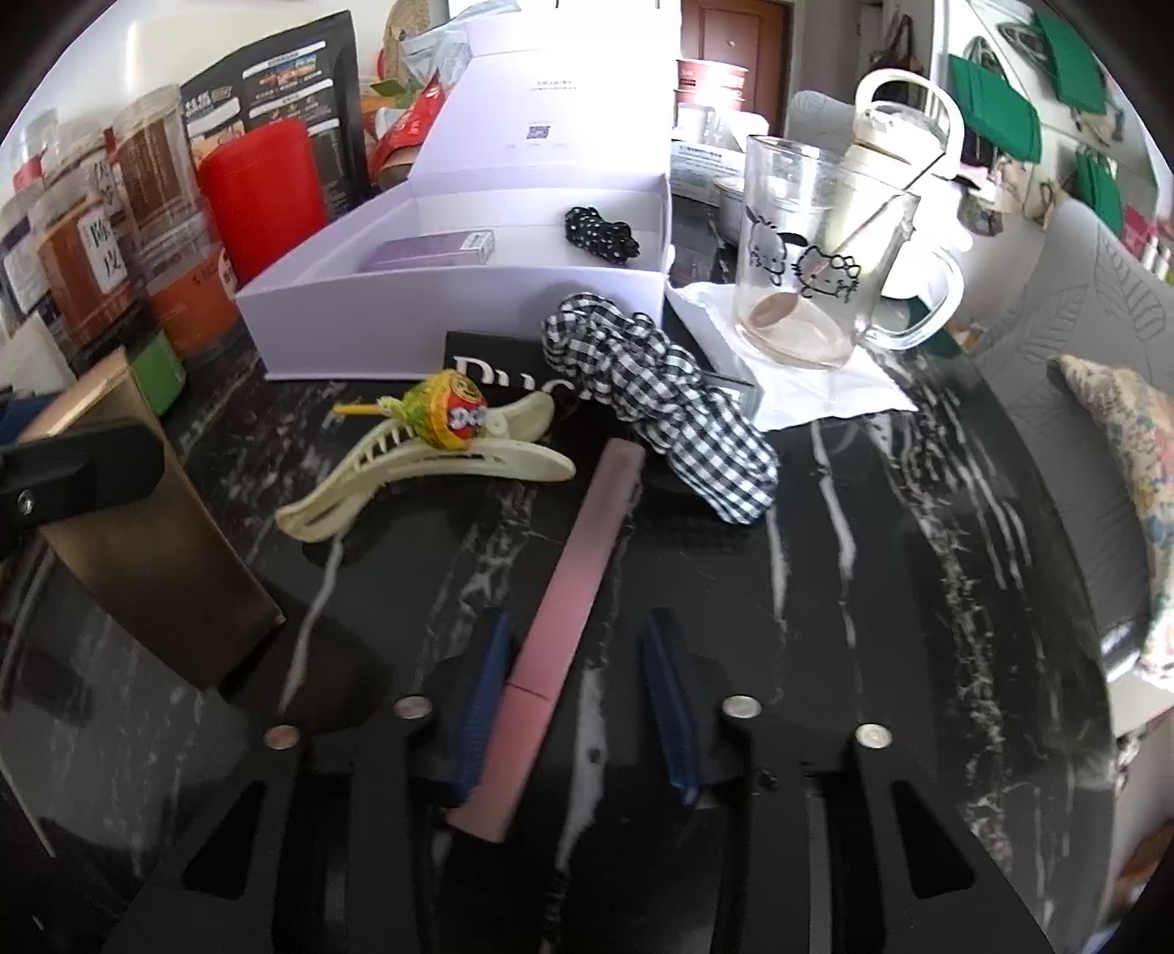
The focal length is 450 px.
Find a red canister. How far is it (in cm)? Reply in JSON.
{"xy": [258, 180], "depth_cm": 20.7}
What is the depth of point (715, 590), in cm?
13.6
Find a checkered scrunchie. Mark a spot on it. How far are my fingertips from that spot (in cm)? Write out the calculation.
Where the fingertips would meet: at (581, 625), depth ≈ 12.9 cm
Checkered scrunchie: at (621, 362), depth ≈ 12.9 cm
Forward = object depth - fingertip depth = 12.9 - 12.9 = 0.0 cm
Right of the fingertips ≈ 1.2 cm
Down from the fingertips ≈ -7.7 cm
Distance = √(forward² + right² + down²) = √(0.0² + 1.2² + (-7.7)²) = 7.8 cm
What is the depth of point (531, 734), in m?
0.105
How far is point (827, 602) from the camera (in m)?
0.130
